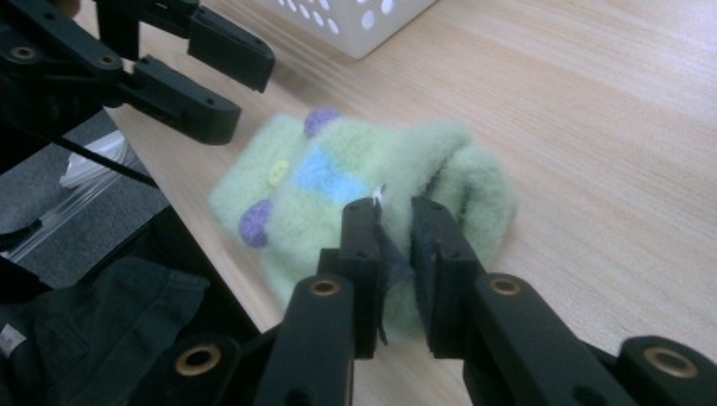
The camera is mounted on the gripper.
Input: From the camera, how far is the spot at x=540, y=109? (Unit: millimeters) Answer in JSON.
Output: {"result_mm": 174}
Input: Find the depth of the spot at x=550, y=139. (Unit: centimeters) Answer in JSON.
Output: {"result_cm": 17}
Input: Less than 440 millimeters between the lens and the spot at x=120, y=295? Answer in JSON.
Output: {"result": true}
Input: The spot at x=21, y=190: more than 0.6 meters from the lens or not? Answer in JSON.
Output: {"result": true}
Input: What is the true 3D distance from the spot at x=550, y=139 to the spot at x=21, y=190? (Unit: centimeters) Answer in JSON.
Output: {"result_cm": 177}
